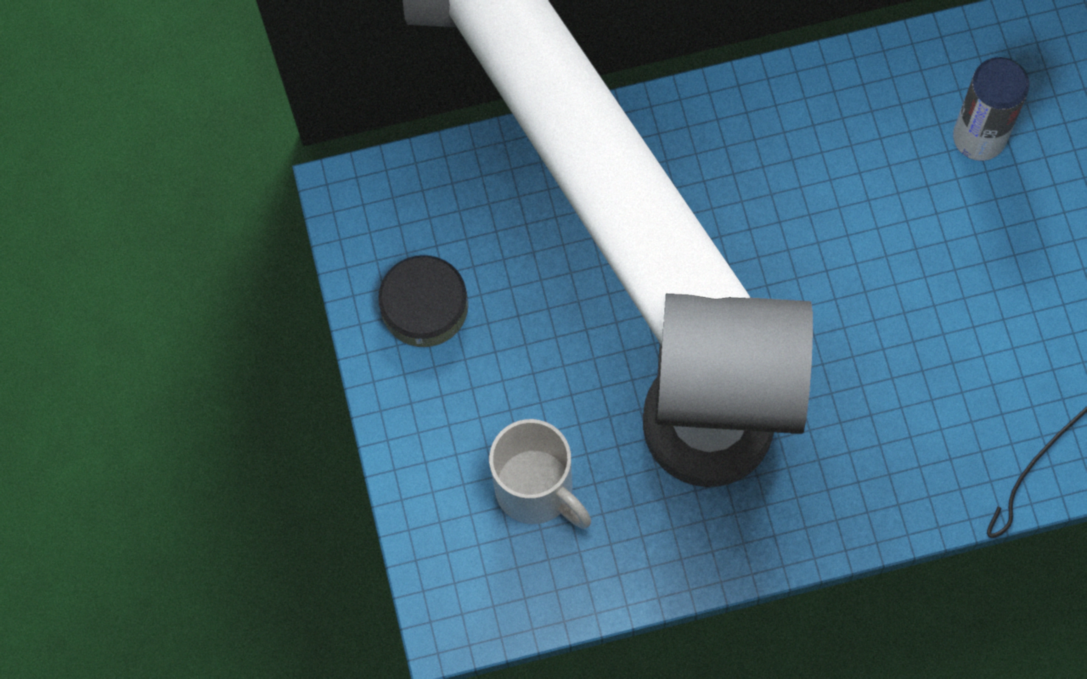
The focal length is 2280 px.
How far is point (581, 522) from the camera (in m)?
2.080
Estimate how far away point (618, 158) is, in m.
1.685
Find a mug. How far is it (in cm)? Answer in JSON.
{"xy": [535, 474], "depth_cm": 215.7}
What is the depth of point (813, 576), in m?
2.124
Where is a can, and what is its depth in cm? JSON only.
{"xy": [990, 108], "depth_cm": 212.8}
